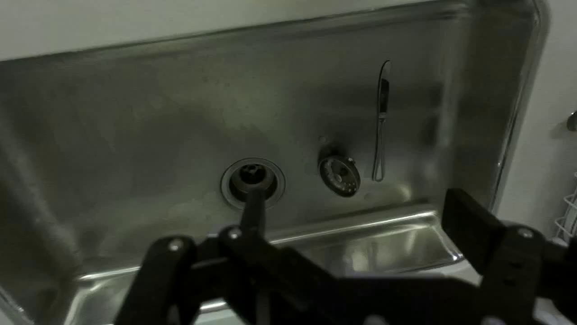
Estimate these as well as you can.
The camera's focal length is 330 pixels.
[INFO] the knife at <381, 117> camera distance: 21.9 inches
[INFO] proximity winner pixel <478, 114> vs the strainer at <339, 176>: Pixel <478, 114>
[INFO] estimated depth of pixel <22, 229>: 21.0 inches
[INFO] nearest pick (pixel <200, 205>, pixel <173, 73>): Pixel <173, 73>
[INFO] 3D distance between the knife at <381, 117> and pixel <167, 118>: 13.6 inches
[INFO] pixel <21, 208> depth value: 21.3 inches
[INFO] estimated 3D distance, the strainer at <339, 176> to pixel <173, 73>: 12.2 inches
